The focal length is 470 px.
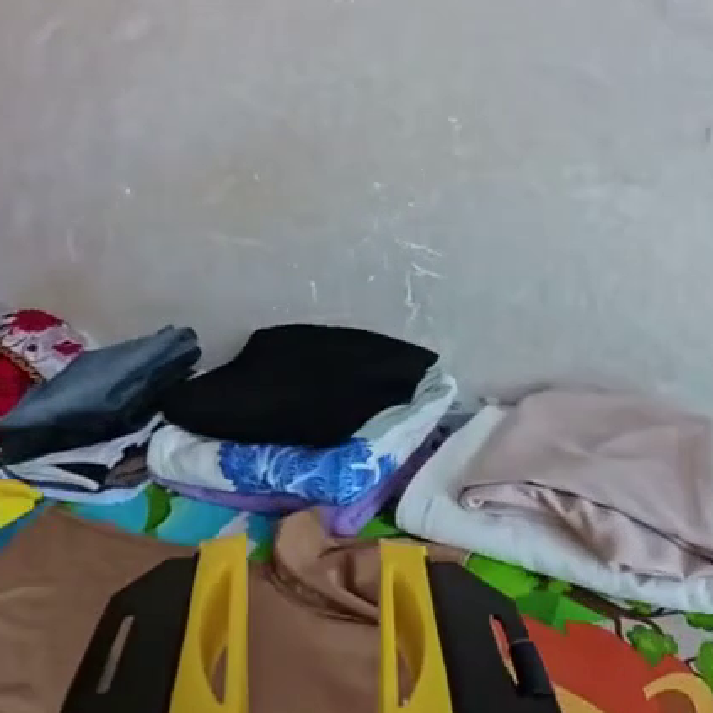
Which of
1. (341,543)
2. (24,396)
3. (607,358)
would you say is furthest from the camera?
(24,396)

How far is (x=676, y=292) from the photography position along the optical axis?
63.8 cm

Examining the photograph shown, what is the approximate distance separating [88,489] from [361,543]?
0.492 metres

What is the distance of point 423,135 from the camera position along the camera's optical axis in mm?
709

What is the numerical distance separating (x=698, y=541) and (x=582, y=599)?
0.432ft

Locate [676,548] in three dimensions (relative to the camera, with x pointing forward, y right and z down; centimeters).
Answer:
(36.3, 30.2, 14.6)

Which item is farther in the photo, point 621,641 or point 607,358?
point 607,358

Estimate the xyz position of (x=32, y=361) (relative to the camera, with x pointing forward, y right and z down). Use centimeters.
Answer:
(97.4, -73.8, -4.4)

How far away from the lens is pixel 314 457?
1.714 feet

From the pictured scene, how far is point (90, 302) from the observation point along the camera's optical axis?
43.61 inches

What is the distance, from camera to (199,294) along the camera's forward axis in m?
0.975

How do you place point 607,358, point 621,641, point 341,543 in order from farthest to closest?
point 607,358, point 341,543, point 621,641

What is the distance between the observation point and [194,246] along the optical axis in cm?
93.7

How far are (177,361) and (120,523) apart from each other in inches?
12.73

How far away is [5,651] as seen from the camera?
400 mm

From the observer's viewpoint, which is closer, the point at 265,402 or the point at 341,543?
the point at 341,543

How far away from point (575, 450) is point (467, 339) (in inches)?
12.40

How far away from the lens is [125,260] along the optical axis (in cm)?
101.6

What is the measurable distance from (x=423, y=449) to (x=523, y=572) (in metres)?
0.262

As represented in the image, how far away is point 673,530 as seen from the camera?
365mm

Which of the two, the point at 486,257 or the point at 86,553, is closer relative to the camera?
the point at 86,553

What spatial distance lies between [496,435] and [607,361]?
9.91 inches

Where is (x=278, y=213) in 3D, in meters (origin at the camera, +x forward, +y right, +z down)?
(0.848, -0.128, -0.256)
